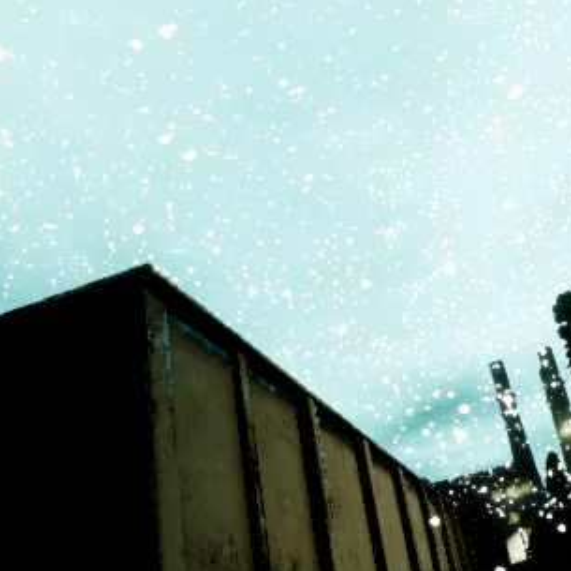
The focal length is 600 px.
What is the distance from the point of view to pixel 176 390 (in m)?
2.31

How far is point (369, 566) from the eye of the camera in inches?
149

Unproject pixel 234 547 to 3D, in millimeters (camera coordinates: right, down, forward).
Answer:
(-203, 1048, 2278)

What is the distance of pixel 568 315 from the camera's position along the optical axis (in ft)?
92.7

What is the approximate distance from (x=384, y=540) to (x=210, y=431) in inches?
89.6

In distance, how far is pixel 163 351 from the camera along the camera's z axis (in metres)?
2.30

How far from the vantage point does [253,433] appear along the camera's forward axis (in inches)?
107

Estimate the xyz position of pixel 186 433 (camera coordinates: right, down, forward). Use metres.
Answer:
(-0.37, 0.57, 2.26)

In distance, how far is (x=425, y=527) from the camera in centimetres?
600

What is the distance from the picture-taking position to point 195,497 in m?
2.16

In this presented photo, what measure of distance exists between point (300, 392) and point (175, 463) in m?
1.41

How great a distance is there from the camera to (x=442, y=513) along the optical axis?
7.04m

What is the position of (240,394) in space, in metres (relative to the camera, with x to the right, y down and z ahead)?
(-0.20, 0.52, 2.75)

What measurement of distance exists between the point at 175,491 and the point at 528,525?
6628 cm

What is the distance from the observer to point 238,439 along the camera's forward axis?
104 inches
